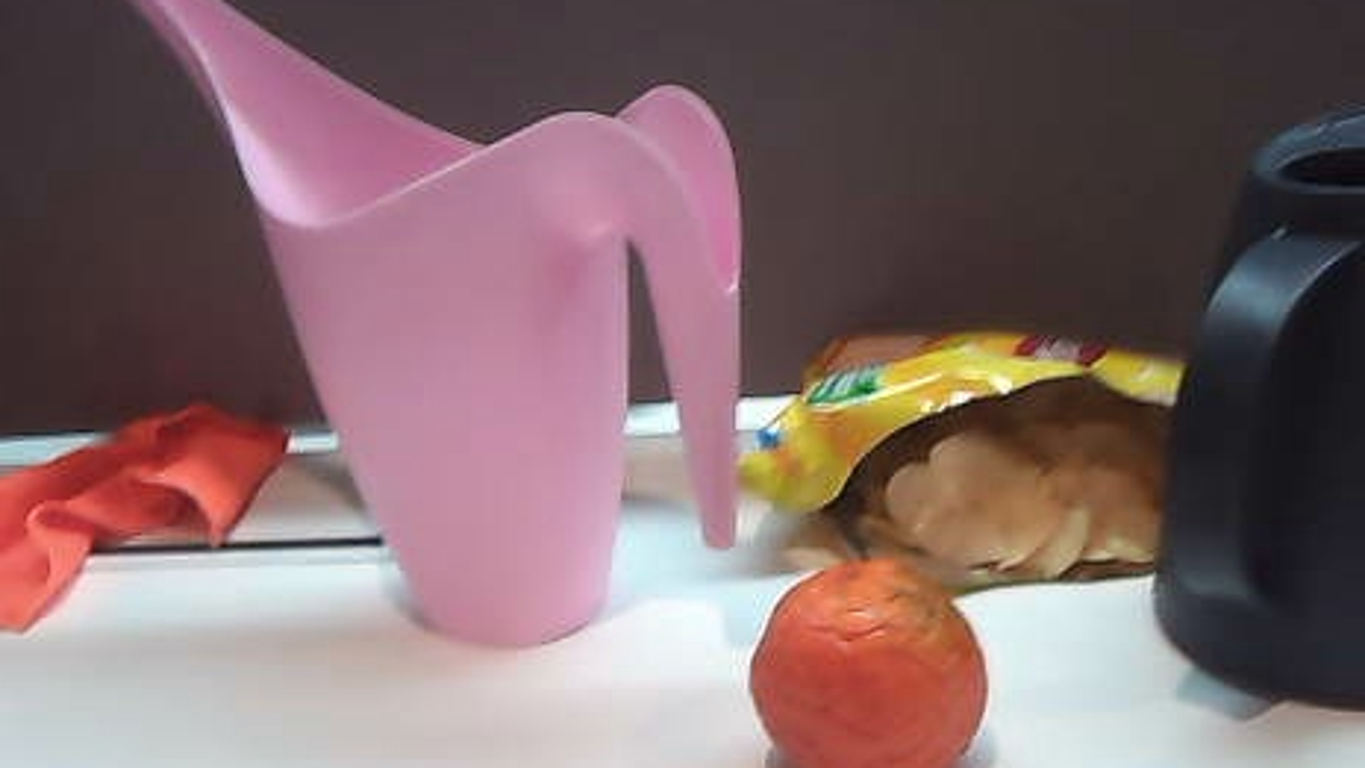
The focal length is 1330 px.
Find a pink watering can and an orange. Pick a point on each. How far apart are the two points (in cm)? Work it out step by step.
Pink watering can: at (489, 357), depth ≈ 48.1 cm
Orange: at (872, 681), depth ≈ 39.7 cm
Offset in the image plane ≈ 16.3 cm
Depth offset = 48.1 − 39.7 = 8.4 cm
Total distance = √(offset in the image plane² + depth offset²) = √(16.3² + 8.4²) = 18.3 cm
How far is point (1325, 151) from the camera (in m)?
0.44
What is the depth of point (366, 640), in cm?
57.4
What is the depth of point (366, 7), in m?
0.67
